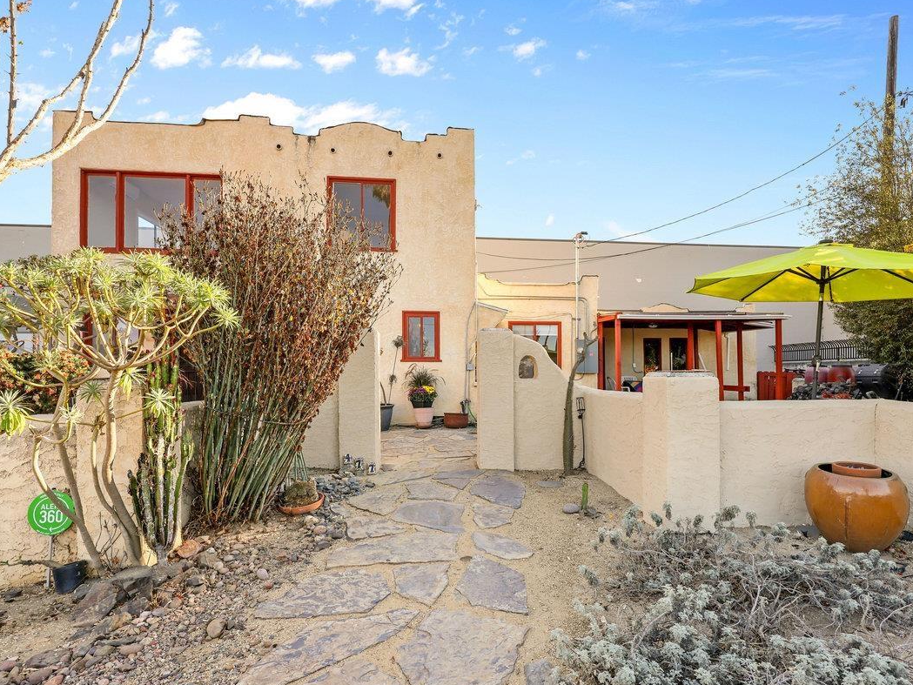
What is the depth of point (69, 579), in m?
2.893
